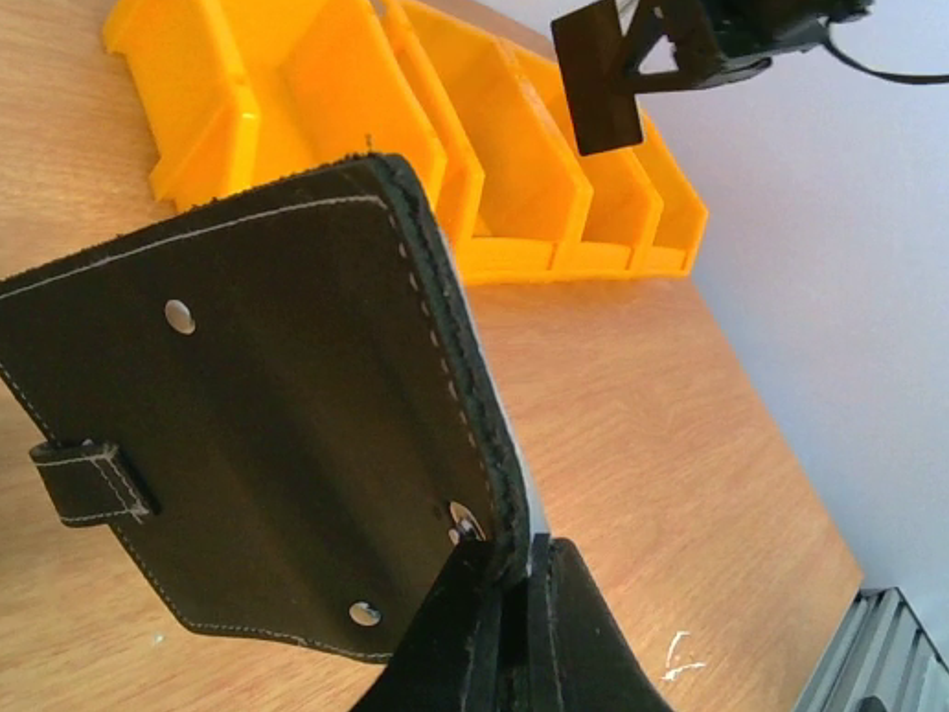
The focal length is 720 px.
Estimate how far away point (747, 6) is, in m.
0.327
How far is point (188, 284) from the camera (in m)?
0.102
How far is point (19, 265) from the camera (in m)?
0.263
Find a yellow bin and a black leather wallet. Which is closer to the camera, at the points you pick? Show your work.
Yellow bin: pixel (203, 48), depth ≈ 30.1 cm
Black leather wallet: pixel (251, 379), depth ≈ 10.7 cm
Comparison: 10.7 < 30.1
Closer: black leather wallet
